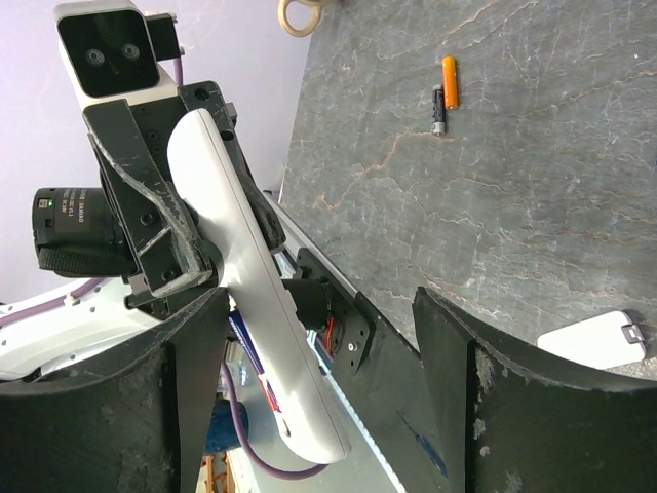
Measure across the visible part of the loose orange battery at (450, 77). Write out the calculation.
Real span ≈ 4.5 cm
Edges: (449, 55), (452, 108)
Span in pixels = √((452 - 449)² + (108 - 55)²) = 53 px
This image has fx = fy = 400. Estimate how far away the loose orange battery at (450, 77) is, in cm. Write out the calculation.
Depth = focal length × real span / span in pixels = 400 × 4.5 / 53 = 34.0 cm
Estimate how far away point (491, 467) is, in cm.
8.2
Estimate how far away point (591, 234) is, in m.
0.234
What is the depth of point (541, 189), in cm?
26.3
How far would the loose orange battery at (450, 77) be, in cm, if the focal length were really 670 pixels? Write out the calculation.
Depth = focal length × real span / span in pixels = 670 × 4.5 / 53 = 56.9 cm
